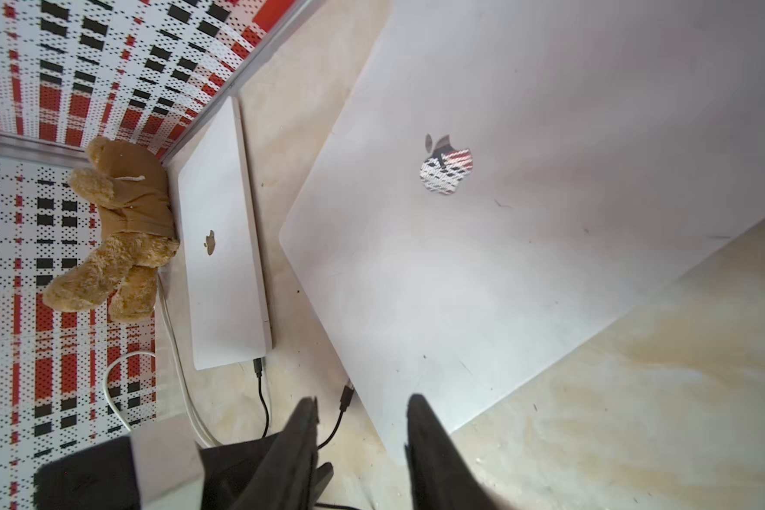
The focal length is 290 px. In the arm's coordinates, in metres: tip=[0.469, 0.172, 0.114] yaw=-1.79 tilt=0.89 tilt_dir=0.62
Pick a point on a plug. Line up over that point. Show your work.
Plug: at (347, 397)
Spot straight below the gripper: (469, 366)
Error right in the image ≈ -0.107 m
Error up in the image ≈ -0.045 m
Image right, in the arm's axes = (cos(yaw), sin(yaw)) = (cos(-1.79), sin(-1.79)) = (-0.217, -0.976)
Image up, in the arm's axes = (-sin(yaw), cos(yaw)) = (0.976, -0.217)
Move = error right × image right + error up × image up = -0.107 × (-0.217, -0.976) + (-0.045) × (0.976, -0.217) = (-0.021, 0.114) m
Goal = tip + move = (0.469, 0.172) + (-0.021, 0.114) = (0.448, 0.286) m
Distance to move = √((-0.021)² + 0.114²) = 0.116 m
Lined up before moving (within 0.02 m)? 0.116 ≥ 0.02, so no
